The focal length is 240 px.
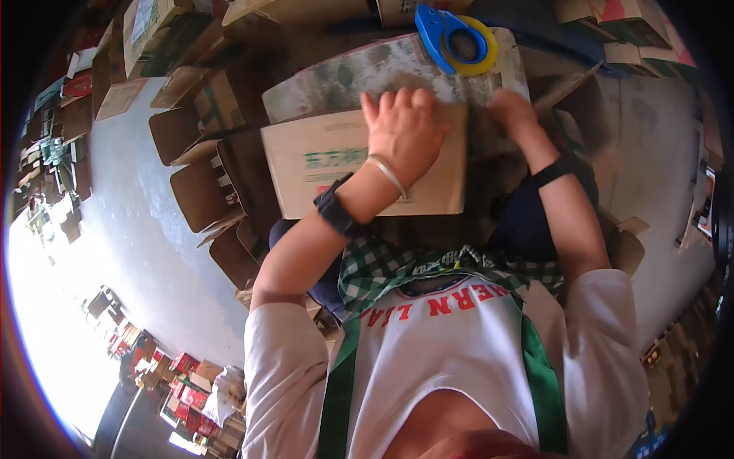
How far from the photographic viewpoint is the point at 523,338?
0.506ft

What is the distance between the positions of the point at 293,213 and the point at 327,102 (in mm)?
254

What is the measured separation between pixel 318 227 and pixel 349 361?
0.460ft

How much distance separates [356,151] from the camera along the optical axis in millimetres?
326

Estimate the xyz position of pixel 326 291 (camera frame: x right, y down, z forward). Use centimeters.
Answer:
(-8.6, 12.3, 42.6)

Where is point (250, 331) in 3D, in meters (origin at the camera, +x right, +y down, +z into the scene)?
(-0.141, 0.123, 0.228)

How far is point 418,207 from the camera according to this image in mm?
356

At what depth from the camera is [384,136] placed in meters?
0.25

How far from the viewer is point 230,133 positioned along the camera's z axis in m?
0.46

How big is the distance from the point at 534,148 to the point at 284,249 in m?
0.35

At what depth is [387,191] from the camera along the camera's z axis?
240mm

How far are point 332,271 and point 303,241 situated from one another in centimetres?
17.6

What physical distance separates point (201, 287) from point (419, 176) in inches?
65.96

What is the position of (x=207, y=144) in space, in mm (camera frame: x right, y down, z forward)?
(-335, -166, 373)

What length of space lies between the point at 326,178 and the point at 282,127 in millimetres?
106

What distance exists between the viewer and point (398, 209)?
352 millimetres

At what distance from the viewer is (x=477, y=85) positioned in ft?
1.30

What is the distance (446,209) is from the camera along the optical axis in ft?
1.16
